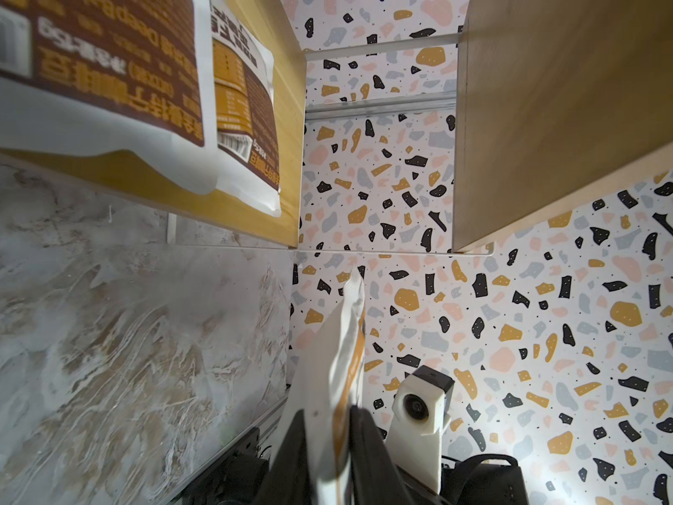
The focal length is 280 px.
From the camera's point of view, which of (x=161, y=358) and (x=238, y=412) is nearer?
(x=161, y=358)

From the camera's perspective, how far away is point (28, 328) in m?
0.211

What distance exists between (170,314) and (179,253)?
7.2cm

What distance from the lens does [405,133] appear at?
78.4 centimetres

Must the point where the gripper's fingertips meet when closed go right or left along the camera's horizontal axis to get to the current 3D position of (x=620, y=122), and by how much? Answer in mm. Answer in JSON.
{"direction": "right", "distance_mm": 64}

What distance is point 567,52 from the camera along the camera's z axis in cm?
8.9

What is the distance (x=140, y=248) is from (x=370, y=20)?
0.566 metres

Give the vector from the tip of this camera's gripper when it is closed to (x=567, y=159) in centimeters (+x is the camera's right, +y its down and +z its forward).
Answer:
(6.8, -7.9, -0.9)

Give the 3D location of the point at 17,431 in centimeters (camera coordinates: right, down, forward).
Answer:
(-23.8, 12.5, 20.4)

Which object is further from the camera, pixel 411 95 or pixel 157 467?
pixel 411 95

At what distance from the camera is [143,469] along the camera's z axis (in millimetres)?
307

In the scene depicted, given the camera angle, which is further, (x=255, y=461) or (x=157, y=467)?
(x=255, y=461)

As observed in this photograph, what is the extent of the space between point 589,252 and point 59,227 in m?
0.930

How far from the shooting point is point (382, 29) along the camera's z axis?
0.583 m

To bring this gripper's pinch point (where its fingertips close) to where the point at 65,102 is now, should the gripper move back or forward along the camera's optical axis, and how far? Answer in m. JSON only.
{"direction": "back", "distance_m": 0.019}

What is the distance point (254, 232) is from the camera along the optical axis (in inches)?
8.66

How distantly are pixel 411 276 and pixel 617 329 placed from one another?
46.6cm

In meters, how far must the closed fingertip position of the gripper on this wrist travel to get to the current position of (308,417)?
0.014

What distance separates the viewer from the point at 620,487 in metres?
0.602

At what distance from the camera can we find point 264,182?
177mm

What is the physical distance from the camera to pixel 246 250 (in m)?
0.509

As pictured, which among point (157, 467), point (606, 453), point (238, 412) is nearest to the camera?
point (157, 467)

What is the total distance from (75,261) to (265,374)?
42.9 centimetres

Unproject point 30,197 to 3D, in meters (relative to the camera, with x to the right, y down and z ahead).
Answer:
(-0.231, -0.039, 0.213)

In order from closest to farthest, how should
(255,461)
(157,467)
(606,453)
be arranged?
(157,467) < (255,461) < (606,453)

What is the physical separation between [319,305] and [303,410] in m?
0.687

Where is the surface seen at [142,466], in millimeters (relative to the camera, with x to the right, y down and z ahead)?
(-217, 224, 307)
